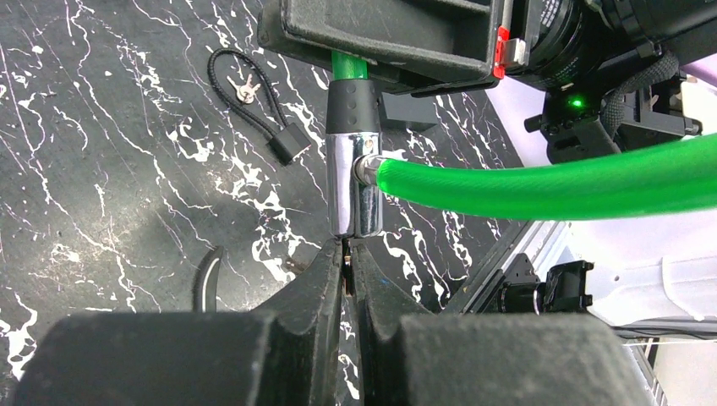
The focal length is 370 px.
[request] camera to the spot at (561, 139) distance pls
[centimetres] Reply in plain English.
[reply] I'd estimate 23.3 cm.
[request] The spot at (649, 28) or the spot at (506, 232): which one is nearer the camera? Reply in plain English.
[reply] The spot at (649, 28), it seems.
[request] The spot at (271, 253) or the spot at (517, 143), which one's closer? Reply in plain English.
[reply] The spot at (271, 253) is closest.
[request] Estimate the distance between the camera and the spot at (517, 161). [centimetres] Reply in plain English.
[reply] Looks like 69.4 cm.
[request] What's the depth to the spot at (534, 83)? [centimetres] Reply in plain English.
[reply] Its depth is about 22.7 cm.
